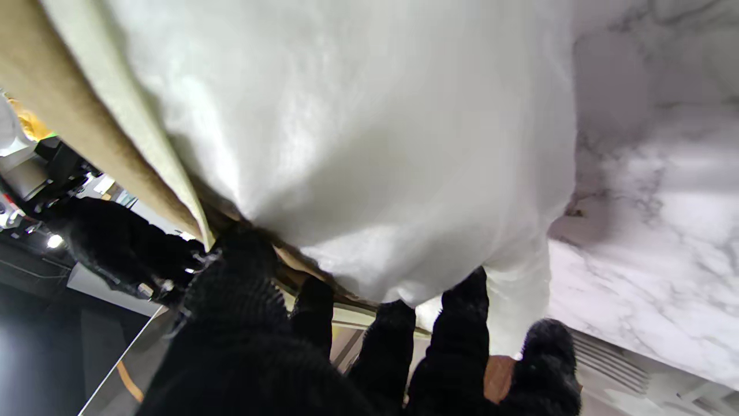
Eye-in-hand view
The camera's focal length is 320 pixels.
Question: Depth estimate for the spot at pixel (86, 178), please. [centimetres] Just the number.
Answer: 29.6

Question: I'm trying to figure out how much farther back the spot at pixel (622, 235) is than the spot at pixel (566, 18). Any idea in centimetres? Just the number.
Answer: 8.7

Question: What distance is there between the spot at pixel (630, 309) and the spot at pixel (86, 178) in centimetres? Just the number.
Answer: 51.2

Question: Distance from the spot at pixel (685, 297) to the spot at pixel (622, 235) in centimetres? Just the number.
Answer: 7.8

